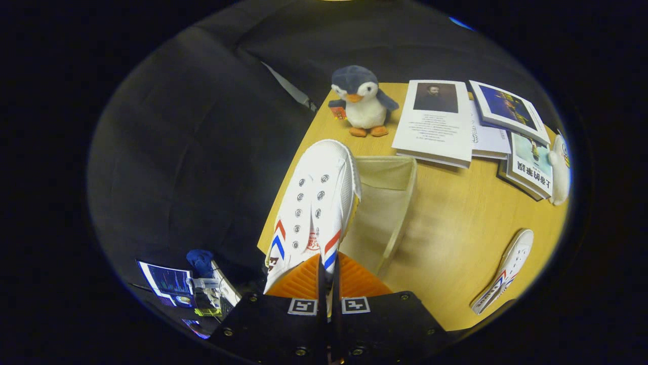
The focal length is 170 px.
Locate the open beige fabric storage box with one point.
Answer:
(400, 203)

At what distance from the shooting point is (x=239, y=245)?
2.931 ft

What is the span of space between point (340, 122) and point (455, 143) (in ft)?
1.283

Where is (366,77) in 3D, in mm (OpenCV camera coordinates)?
(73, -254, 252)

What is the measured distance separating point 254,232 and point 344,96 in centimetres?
100.5

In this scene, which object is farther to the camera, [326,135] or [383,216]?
[326,135]

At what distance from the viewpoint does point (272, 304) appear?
0.059 metres

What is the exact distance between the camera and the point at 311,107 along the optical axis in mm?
1079

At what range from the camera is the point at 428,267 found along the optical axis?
268 millimetres

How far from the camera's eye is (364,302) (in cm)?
6.2

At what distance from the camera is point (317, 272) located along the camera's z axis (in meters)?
0.105

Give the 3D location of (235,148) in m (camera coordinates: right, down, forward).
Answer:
(-0.483, -0.237, 0.732)

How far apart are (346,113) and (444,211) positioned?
36.5cm

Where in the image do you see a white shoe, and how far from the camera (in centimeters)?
(314, 203), 14.0 centimeters

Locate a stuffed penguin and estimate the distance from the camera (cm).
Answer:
(362,101), 31.4 cm

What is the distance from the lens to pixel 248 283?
1007 millimetres

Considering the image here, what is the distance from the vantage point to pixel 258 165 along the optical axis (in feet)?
2.859

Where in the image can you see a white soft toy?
(559,167)

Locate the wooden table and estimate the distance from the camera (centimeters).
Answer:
(455, 228), 26.4 centimeters

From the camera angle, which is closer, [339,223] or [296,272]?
[296,272]

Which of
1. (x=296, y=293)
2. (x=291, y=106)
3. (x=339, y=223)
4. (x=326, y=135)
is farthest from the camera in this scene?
(x=291, y=106)

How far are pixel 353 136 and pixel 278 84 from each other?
2.266ft
